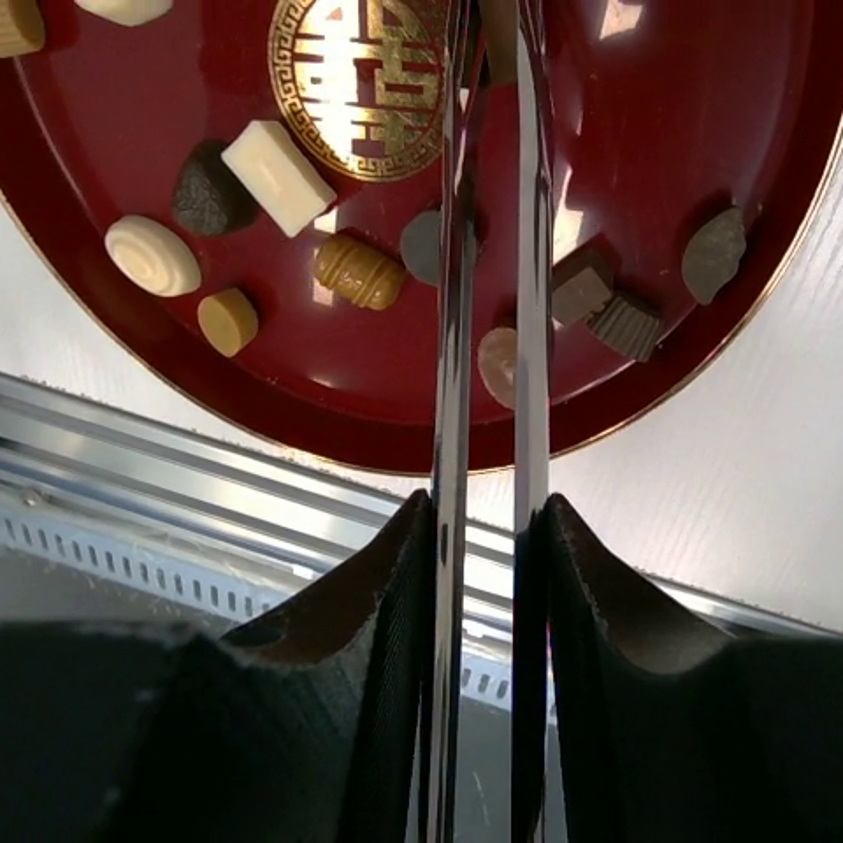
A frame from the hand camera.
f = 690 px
How much jaw opening does the chocolate at pixel column 211, row 202 require (inches)? Roughly is fine. Just the number.
Answer:
1
Which has the larger depth value, the red plate or the chocolate at pixel column 211, row 202?
Answer:
chocolate
